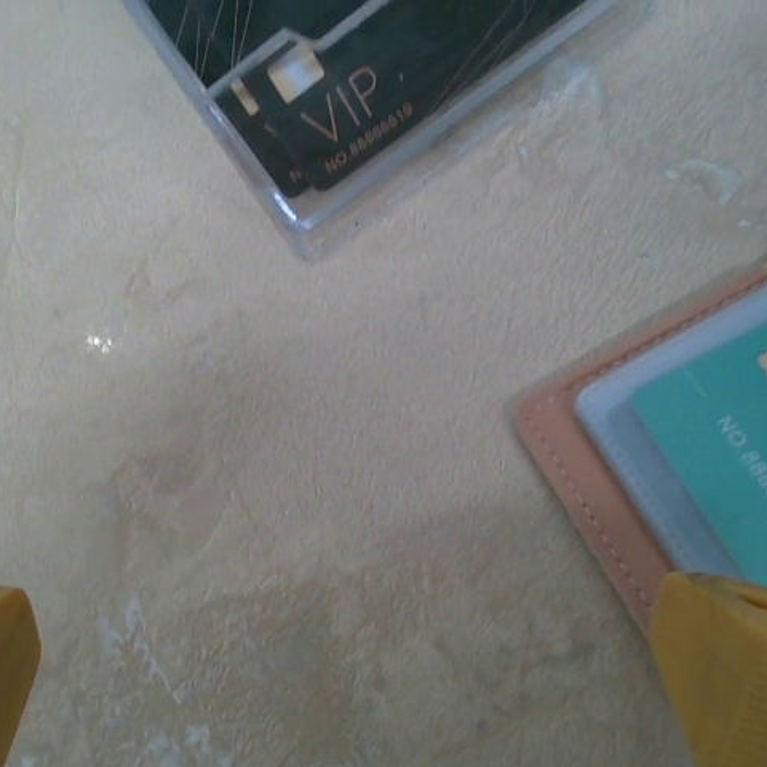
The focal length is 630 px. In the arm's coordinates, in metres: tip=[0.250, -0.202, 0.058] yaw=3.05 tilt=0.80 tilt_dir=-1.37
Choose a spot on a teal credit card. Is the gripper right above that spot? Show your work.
Teal credit card: at (755, 433)
Spot straight below the gripper: (395, 596)
Error right in the image ≈ 0.071 m
Error up in the image ≈ 0.030 m
Image right, in the arm's axes = (cos(yaw), sin(yaw)) = (cos(3.05), sin(3.05)) = (-0.996, 0.091)
Image up, in the arm's axes = (-sin(yaw), cos(yaw)) = (-0.091, -0.996)
Move = error right × image right + error up × image up = 0.071 × (-0.996, 0.091) + 0.030 × (-0.091, -0.996) = (-0.073, -0.023) m
Goal = tip + move = (0.250, -0.202) + (-0.073, -0.023) = (0.177, -0.225) m
Distance to move = √((-0.073)² + (-0.023)²) = 0.077 m
Lined up (within 0.02 m)? 0.077 ≥ 0.02, so no
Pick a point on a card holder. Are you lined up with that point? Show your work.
Card holder: at (595, 481)
Spot straight below the gripper: (395, 596)
Error right in the image ≈ 0.043 m
Error up in the image ≈ 0.023 m
Image right, in the arm's axes = (cos(yaw), sin(yaw)) = (cos(3.05), sin(3.05)) = (-0.996, 0.091)
Image up, in the arm's axes = (-sin(yaw), cos(yaw)) = (-0.091, -0.996)
Move = error right × image right + error up × image up = 0.043 × (-0.996, 0.091) + 0.023 × (-0.091, -0.996) = (-0.045, -0.019) m
Goal = tip + move = (0.250, -0.202) + (-0.045, -0.019) = (0.205, -0.221) m
Distance to move = √((-0.045)² + (-0.019)²) = 0.049 m
Lined up (within 0.02 m)? 0.049 ≥ 0.02, so no
